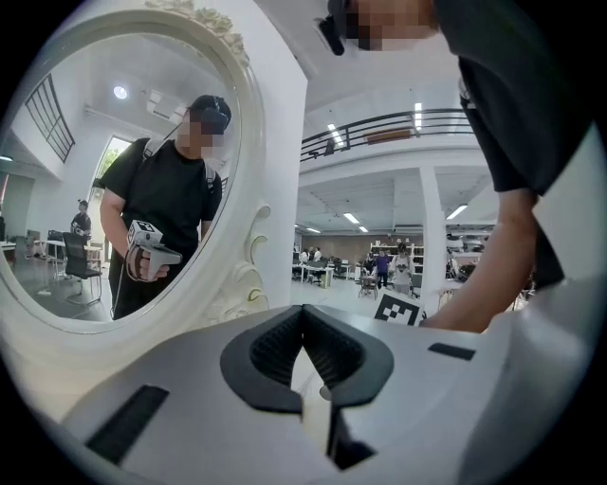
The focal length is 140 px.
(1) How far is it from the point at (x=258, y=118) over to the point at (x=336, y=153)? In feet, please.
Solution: Looks like 8.6 ft.
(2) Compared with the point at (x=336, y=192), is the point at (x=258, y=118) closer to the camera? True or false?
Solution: true
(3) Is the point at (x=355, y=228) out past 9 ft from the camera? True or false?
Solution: true
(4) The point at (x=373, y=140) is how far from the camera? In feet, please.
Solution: Estimated at 7.4 ft.
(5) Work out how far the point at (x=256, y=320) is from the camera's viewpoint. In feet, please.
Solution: Maybe 0.3 ft.
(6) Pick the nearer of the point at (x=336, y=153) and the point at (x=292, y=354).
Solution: The point at (x=292, y=354), I think.
